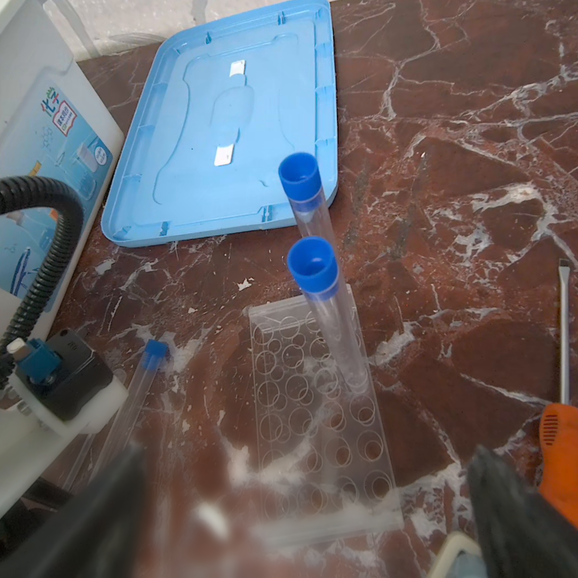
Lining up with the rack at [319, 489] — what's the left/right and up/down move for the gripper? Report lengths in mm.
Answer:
To aim the arm at the rack at [319, 489], jog it 13 millimetres to the right and 140 millimetres down.
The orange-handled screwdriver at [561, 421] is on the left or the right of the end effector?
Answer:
For alignment with the orange-handled screwdriver at [561, 421], the direction of travel is right.
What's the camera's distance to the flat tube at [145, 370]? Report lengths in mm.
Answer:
From the viewpoint of this photo, the flat tube at [145, 370] is 304 millimetres away.
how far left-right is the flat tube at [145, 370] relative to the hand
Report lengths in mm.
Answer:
The left-right offset of the flat tube at [145, 370] with respect to the end effector is 125 millimetres to the left.
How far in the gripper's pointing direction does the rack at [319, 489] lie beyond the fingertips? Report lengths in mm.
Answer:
The fingertips would come level with the rack at [319, 489] after a forward move of 82 millimetres.
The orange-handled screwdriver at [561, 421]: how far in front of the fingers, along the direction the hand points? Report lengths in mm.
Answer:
To be level with the orange-handled screwdriver at [561, 421], the gripper must still advance 79 millimetres.
